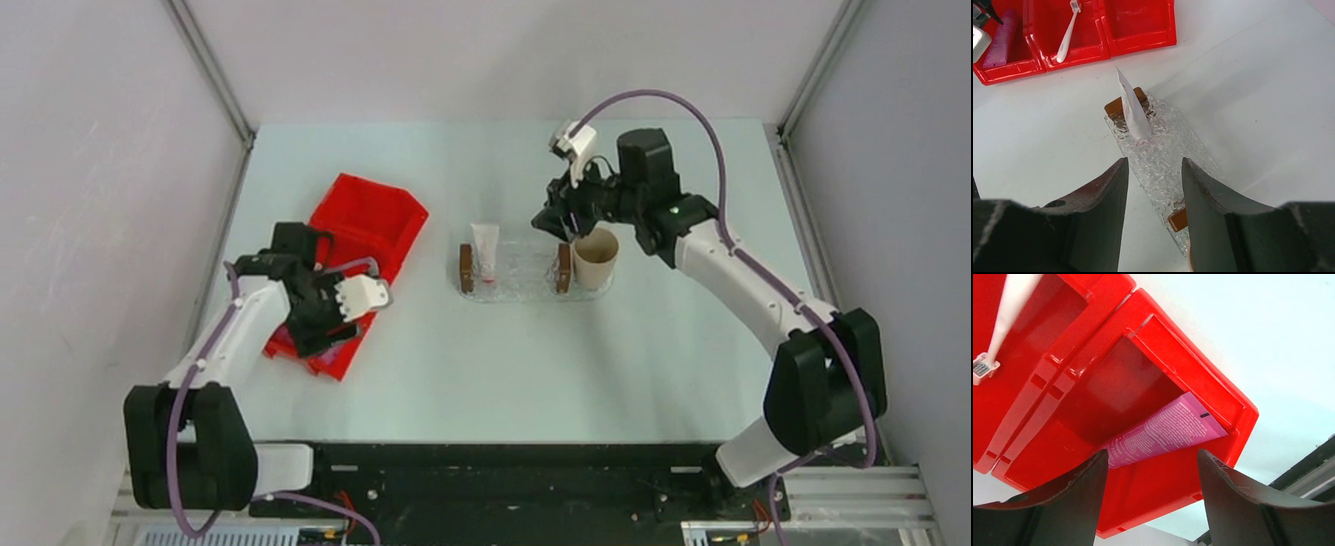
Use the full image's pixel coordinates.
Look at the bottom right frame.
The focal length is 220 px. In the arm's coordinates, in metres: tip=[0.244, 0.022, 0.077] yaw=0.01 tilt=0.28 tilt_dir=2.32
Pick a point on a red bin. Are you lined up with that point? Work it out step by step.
Red bin: pixel (1191, 370)
Where the gripper would land: (1158, 421)
Gap right in the picture ≈ 0.020 m
Gap up in the picture ≈ 0.041 m
Picture right, in the arm's axes = (cos(yaw), sin(yaw)) = (cos(0.01), sin(0.01)) = (1.000, 0.010)
Picture up, in the arm's axes = (-sin(yaw), cos(yaw)) = (-0.010, 1.000)
Move = gap right · picture right + gap up · picture up = 0.020 · (1.000, 0.010) + 0.041 · (-0.010, 1.000) = (0.020, 0.041) m
Target = tip + move = (0.244, 0.022) + (0.020, 0.041) = (0.264, 0.063) m
Length of the move = √(0.020² + 0.041²) = 0.046 m
Lined up (within 0.02 m)? 0.046 ≥ 0.02, so no
